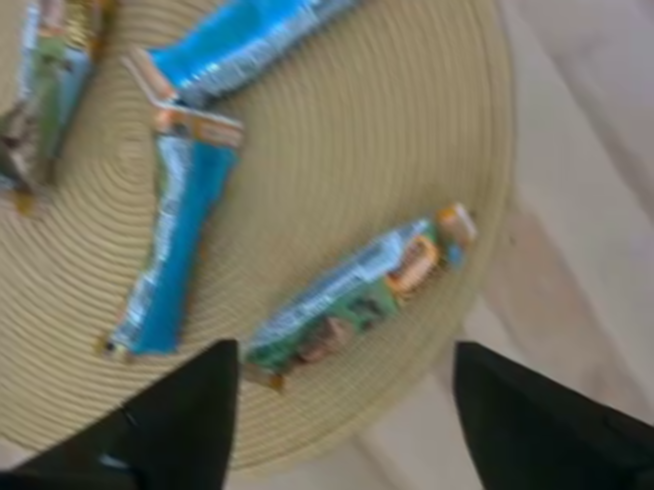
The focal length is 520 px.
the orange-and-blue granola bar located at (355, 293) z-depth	0.245 meters
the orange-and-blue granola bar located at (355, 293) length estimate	0.128 meters
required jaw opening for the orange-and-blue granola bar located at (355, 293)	0.033 meters
